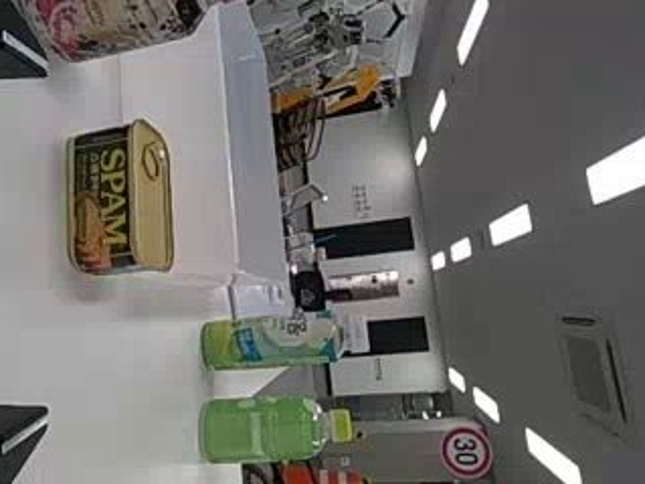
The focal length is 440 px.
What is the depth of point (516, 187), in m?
4.312
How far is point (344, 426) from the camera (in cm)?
45.9
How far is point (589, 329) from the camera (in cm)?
335.7
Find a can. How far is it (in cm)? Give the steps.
Pixel: (120, 173)
Endpoints: (115, 127), (123, 273)
Apparent size = √((123 − 115)² + (273 − 127)²) = 146 px
Physical size ≈ 9.4 cm
Depth = focal length × physical size ÷ apparent size = 440 × 9.4 ÷ 146 = 28.3 cm
